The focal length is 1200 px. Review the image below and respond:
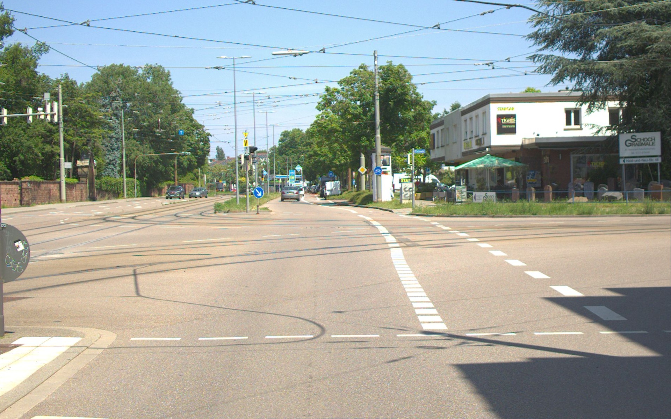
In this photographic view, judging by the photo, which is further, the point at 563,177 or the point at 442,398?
the point at 563,177

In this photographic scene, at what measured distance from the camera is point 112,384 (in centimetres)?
931

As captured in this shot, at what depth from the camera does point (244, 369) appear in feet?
32.8

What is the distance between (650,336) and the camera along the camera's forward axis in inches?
466

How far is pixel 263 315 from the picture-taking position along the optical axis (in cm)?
1406

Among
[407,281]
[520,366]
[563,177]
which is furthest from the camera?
[563,177]

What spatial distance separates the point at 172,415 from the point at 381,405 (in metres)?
1.48

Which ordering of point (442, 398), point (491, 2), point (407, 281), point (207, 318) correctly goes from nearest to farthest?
point (442, 398)
point (207, 318)
point (407, 281)
point (491, 2)

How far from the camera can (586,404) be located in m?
8.40

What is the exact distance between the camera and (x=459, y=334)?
12.1 meters

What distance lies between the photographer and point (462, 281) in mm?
18424

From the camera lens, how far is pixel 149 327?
42.4 feet

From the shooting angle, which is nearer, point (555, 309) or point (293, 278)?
point (555, 309)

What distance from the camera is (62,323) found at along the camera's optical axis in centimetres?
1337

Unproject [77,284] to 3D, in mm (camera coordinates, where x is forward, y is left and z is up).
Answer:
(18645, 3982, -1218)

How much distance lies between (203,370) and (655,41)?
52.9m

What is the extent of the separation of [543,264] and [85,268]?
842cm

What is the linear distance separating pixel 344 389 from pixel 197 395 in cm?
112

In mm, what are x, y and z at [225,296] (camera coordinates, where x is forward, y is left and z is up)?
(16298, 1469, -1242)

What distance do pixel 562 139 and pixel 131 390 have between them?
65.2 m

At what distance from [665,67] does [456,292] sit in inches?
1786

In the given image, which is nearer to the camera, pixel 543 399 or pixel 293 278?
pixel 543 399

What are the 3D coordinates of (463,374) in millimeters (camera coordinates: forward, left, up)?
(9625, -1051, -1351)
